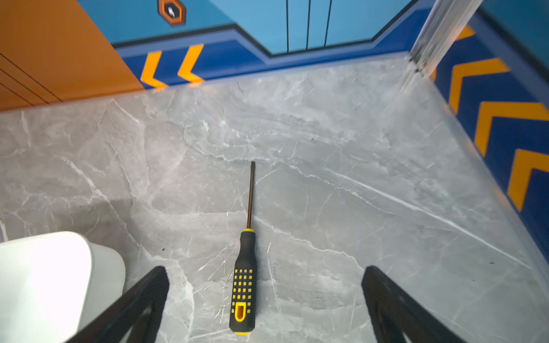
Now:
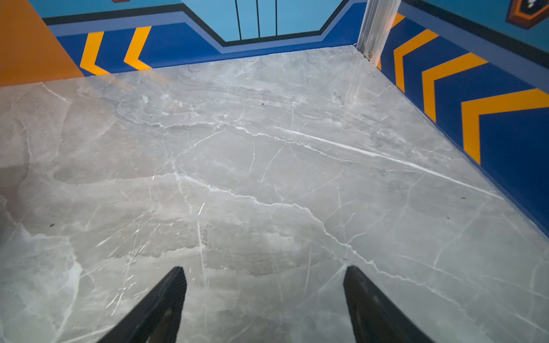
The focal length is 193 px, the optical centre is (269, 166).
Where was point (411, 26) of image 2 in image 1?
[479, 47]
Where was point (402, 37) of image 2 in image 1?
[466, 55]
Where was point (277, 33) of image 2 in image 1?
[326, 43]
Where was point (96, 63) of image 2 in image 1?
[154, 77]
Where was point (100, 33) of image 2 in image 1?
[158, 52]
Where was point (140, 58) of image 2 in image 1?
[192, 71]
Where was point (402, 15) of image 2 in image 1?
[472, 30]
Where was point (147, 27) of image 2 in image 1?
[200, 46]
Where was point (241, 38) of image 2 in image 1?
[288, 49]
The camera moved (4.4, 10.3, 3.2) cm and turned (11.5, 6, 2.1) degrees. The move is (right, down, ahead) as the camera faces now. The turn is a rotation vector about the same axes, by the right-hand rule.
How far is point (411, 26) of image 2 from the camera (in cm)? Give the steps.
Match in image 1: (479, 47)
Lens distortion: small, but non-square pixels can throw off triangulation
Depth by eye ≈ 31.7 cm
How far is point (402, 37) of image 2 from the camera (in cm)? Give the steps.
Match in image 1: (466, 55)
Lens distortion: small, but non-square pixels can throw off triangulation
Depth by eye ≈ 33.7 cm
